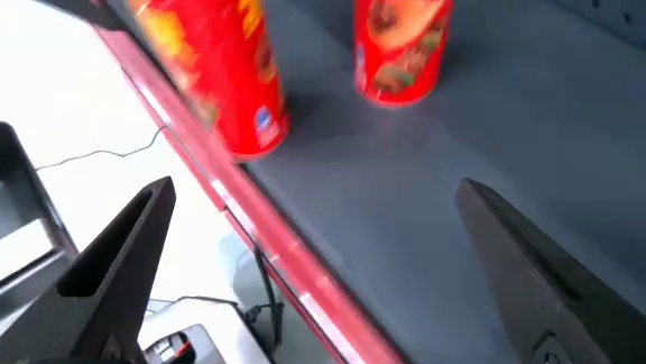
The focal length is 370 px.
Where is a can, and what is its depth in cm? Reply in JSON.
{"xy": [400, 26], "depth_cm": 22.2}
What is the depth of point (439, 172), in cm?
26.0
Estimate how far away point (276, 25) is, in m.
0.35
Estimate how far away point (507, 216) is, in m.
0.10
